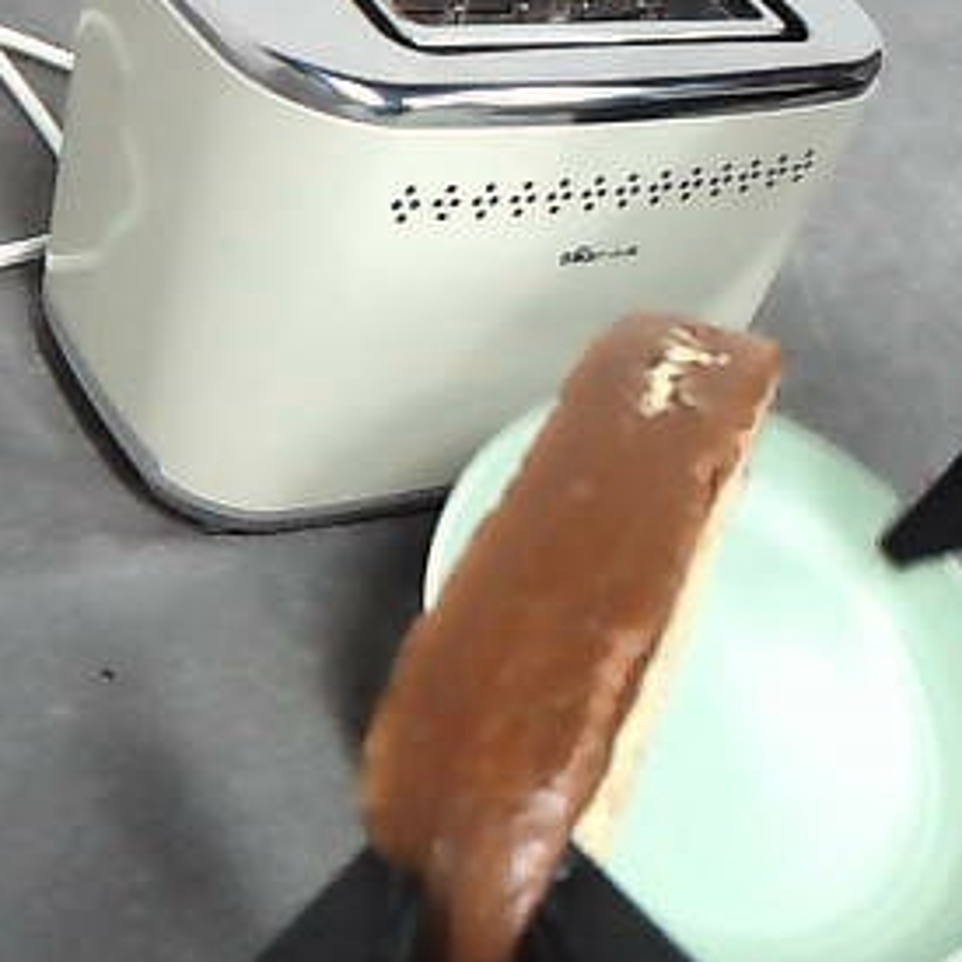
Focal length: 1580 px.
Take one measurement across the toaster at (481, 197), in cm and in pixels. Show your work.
True size ≈ 24.5 cm
Edges: (66, 166), (802, 222)
Size in the image = √((802 − 66)² + (222 − 166)²) = 738 px
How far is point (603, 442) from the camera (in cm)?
13.2
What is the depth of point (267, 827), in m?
0.459
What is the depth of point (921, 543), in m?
0.515
